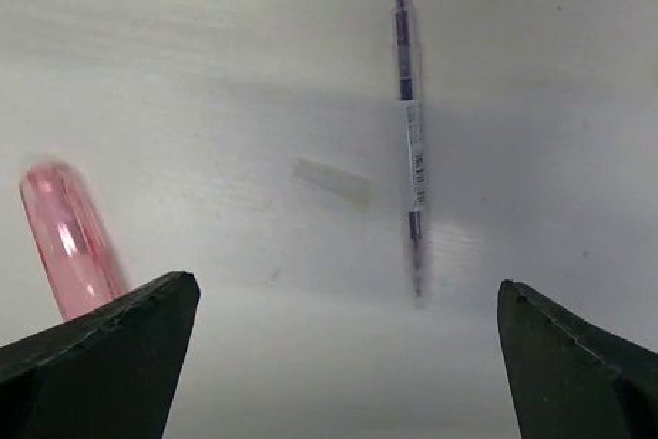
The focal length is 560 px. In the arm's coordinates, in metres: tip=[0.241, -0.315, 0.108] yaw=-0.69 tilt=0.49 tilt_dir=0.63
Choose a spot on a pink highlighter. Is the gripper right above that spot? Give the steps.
Pink highlighter: at (79, 264)
Spot straight below the gripper: (323, 175)
Error right in the image ~ -0.105 m
Error up in the image ~ -0.033 m
Image right, in the arm's axes = (cos(yaw), sin(yaw)) = (cos(-0.69), sin(-0.69)) = (0.771, -0.637)
Image up, in the arm's axes = (-sin(yaw), cos(yaw)) = (0.637, 0.771)
Move = error right * image right + error up * image up = -0.105 * (0.771, -0.637) + (-0.033) * (0.637, 0.771) = (-0.102, 0.041) m
New position = tip + move = (0.241, -0.315) + (-0.102, 0.041) = (0.139, -0.274) m
Length of the move = sqrt((-0.102)**2 + 0.041**2) = 0.110 m
Lined up (within 0.02 m)? 0.110 >= 0.02, so no
